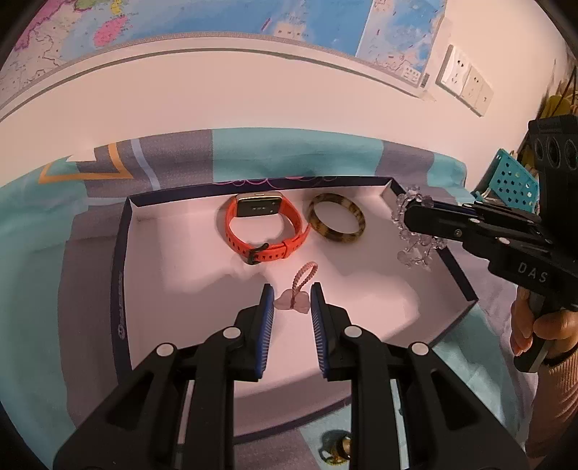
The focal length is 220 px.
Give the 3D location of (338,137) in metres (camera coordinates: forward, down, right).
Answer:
(0.283, -0.133, 0.067)

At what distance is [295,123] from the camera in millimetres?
257

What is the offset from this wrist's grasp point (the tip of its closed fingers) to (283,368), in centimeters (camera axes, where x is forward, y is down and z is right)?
(-0.2, 5.5, -0.4)

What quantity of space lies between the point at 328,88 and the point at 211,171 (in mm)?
175

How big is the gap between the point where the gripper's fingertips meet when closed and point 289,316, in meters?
0.034

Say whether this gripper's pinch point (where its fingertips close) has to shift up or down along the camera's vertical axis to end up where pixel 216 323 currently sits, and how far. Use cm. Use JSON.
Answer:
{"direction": "down", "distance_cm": 2.6}

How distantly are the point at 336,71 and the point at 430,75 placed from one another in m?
0.184

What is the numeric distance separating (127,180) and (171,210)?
0.312 feet

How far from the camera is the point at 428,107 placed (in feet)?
0.964

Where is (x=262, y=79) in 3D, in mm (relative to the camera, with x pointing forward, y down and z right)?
(199, -168, -31)

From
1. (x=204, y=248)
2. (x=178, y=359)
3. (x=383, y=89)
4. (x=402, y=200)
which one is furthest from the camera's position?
(x=383, y=89)

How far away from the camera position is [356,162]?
310 millimetres

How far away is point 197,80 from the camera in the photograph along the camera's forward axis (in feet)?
0.571

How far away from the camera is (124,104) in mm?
154

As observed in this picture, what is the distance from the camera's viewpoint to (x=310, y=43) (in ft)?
0.580

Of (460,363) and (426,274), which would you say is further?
(426,274)

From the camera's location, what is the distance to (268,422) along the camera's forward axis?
10.2 centimetres

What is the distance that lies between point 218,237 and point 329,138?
0.649ft

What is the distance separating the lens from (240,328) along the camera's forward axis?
3.20 inches

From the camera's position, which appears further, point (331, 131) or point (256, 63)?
point (331, 131)

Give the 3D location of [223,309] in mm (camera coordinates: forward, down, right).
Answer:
(145, 53, -47)

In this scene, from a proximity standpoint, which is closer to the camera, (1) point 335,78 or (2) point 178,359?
(2) point 178,359

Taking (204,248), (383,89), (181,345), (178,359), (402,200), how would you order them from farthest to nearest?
(383,89)
(204,248)
(402,200)
(181,345)
(178,359)

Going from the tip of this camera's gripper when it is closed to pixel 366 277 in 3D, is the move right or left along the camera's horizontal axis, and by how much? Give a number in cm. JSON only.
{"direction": "right", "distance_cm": 6.9}

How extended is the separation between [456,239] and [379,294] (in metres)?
0.091

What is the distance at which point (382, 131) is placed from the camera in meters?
0.310

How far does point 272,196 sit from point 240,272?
0.238ft
